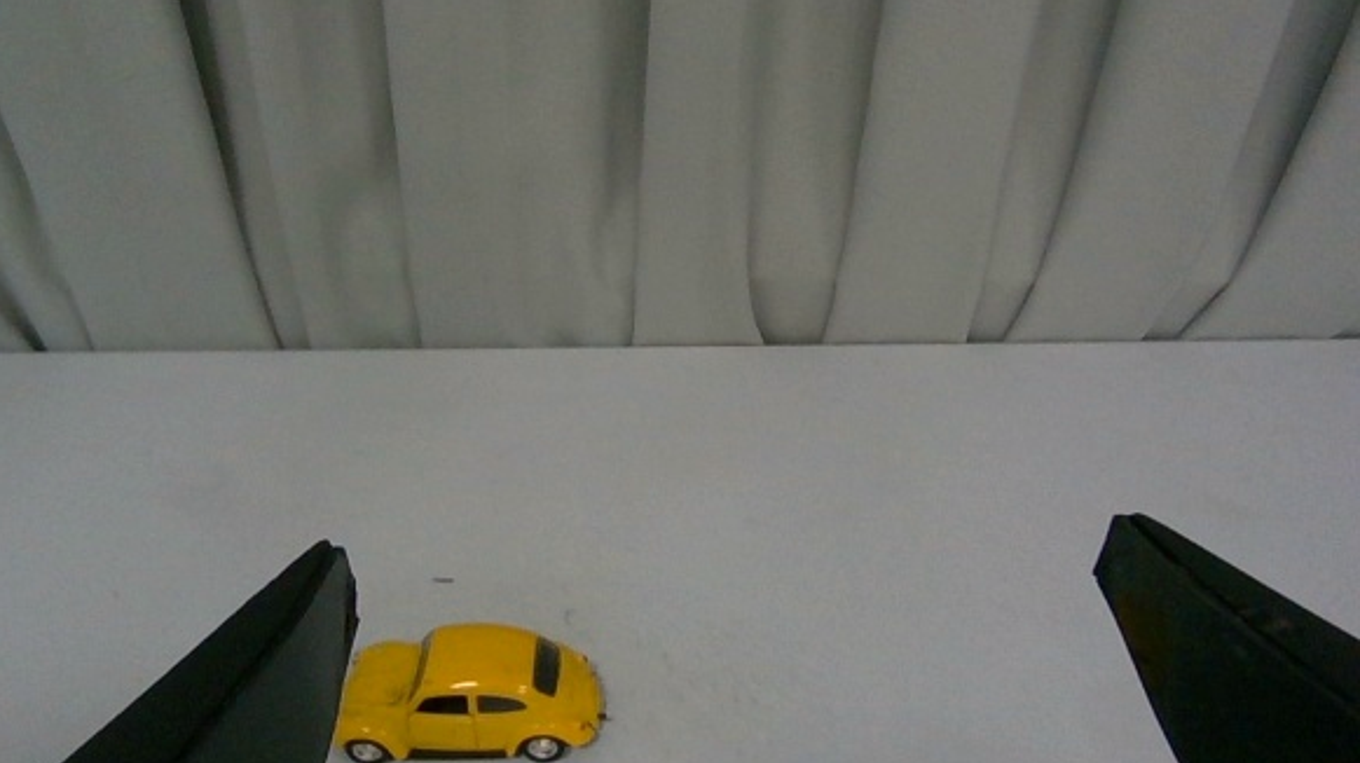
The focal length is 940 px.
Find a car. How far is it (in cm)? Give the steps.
Pixel: (474, 696)
Endpoints: (469, 623), (470, 754)
Size in pixels = sqrt((470 - 469)^2 + (754 - 623)^2) = 131 px
Real size: about 4.7 cm
Depth = focal length * real size / size in pixels = 940 * 4.7 / 131 = 33.7 cm
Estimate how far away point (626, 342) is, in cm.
60.3
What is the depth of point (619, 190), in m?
0.53
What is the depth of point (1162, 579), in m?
0.09
